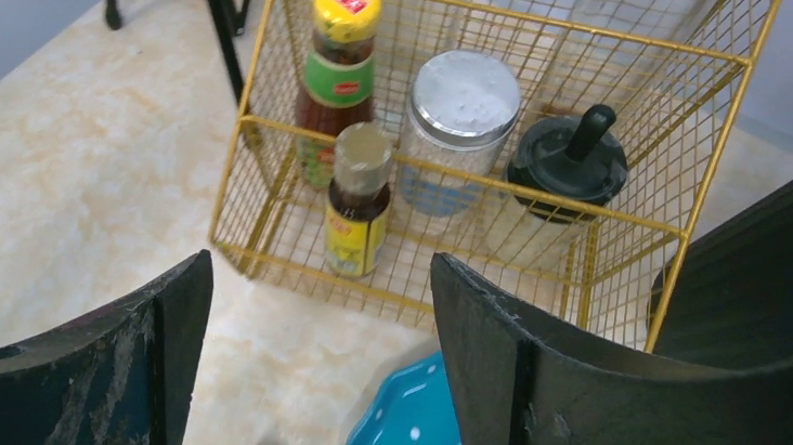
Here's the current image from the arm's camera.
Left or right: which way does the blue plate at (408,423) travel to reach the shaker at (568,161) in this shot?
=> Right
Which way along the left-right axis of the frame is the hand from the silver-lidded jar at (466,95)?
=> Left
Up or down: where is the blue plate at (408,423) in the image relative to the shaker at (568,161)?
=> Down
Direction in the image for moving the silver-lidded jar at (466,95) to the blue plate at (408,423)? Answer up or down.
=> Down
